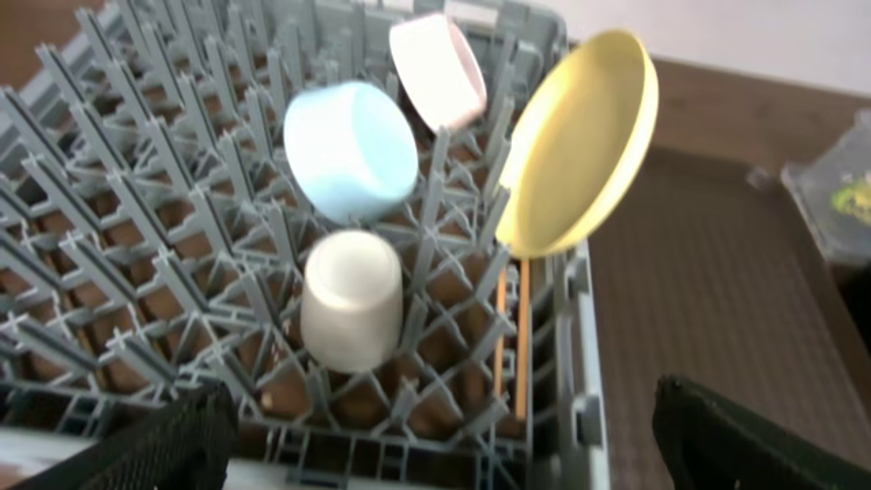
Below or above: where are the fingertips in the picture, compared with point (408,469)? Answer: Above.
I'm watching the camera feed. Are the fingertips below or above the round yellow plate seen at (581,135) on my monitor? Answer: Below.
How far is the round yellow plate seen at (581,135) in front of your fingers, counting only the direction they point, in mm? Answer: 295 millimetres.
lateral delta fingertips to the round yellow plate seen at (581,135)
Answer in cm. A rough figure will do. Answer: 12 centimetres to the right.
